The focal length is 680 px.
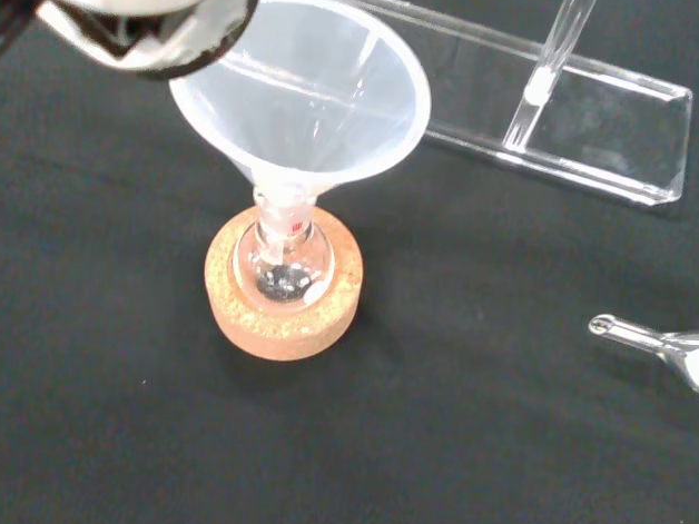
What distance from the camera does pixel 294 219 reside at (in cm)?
29.5

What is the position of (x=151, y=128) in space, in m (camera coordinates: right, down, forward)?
(-0.120, -0.081, 0.416)

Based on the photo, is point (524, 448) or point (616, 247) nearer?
point (524, 448)

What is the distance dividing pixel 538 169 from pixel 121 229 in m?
0.251

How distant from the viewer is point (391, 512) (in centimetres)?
31.7

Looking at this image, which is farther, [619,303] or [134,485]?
[619,303]

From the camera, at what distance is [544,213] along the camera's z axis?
40.8 cm

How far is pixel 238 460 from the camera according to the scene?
0.323m

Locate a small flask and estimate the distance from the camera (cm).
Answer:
(285, 268), 32.2 cm

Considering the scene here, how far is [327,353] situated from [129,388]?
0.325 feet

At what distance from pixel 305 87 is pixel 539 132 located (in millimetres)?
222

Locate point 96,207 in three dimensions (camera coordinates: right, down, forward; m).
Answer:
(-0.142, -0.031, 0.385)

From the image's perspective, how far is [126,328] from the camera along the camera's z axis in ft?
1.151

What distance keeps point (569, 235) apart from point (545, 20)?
0.600 ft

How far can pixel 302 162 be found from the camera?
265 mm

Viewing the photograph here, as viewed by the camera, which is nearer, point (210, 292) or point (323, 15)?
point (323, 15)

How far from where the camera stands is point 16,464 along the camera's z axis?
12.38 inches

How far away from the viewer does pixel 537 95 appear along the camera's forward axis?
1.458ft
